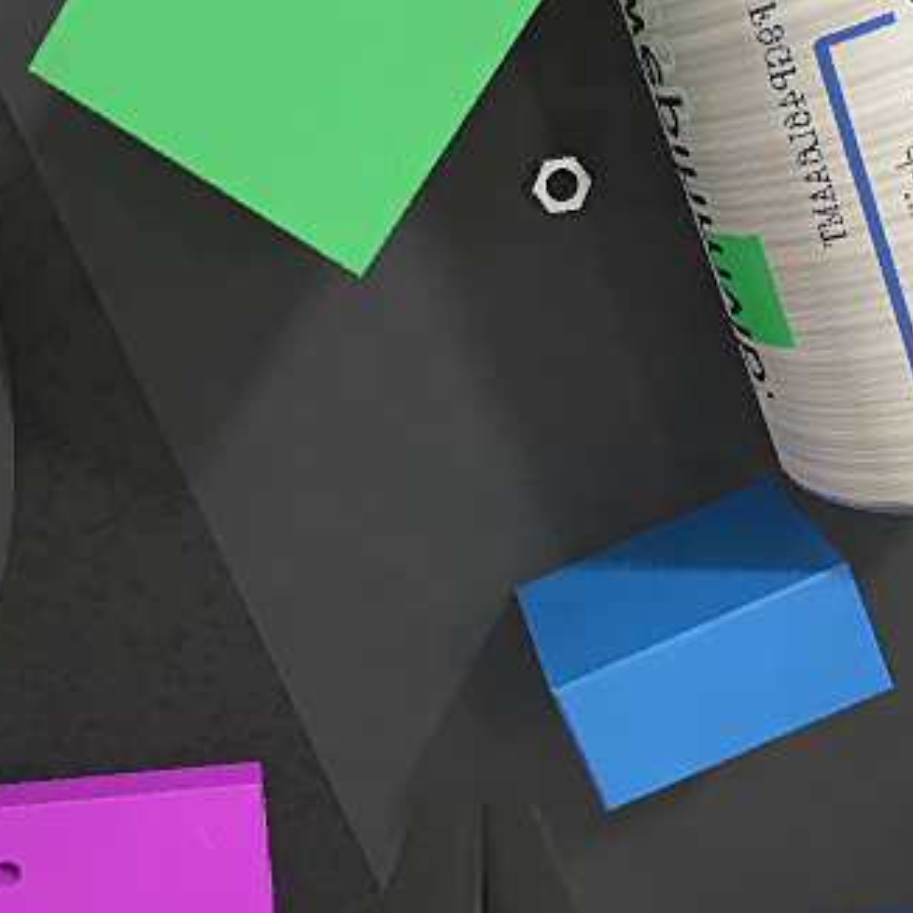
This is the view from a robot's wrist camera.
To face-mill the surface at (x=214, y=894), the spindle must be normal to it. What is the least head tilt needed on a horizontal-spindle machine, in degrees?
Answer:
90
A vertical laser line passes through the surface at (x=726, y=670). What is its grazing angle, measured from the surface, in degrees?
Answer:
90
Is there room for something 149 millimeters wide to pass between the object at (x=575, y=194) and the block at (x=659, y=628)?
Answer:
No
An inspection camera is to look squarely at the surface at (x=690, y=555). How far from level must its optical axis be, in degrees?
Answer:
0
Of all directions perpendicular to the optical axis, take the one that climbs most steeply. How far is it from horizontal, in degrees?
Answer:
20
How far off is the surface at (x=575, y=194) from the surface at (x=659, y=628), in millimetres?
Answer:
81
